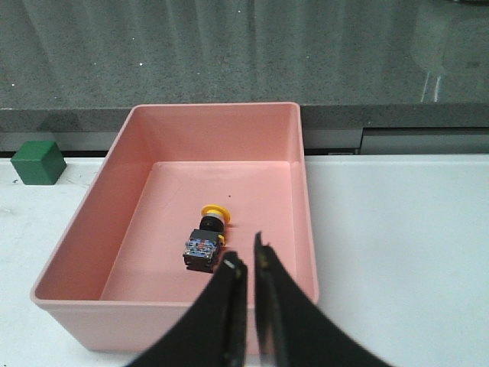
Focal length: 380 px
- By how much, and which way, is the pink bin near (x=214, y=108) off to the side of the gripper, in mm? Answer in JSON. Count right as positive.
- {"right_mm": -46}
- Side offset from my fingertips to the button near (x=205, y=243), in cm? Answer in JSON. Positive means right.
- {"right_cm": -4.8}
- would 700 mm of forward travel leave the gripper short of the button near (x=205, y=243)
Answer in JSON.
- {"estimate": false}
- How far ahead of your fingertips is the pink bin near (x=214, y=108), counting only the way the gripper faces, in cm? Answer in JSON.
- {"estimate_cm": 43.9}
